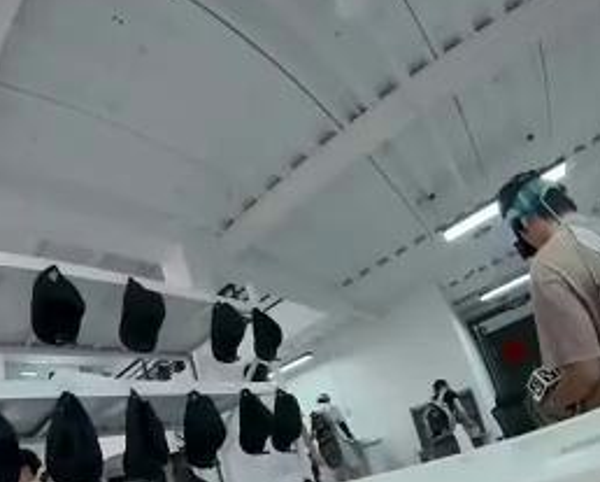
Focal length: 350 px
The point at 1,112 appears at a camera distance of 140.6 cm.
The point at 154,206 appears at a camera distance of 235.2 cm.
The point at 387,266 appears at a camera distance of 430.1 cm.
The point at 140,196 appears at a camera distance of 223.9 cm.
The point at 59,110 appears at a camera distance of 157.6 cm.
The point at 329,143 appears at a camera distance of 249.8 cm.
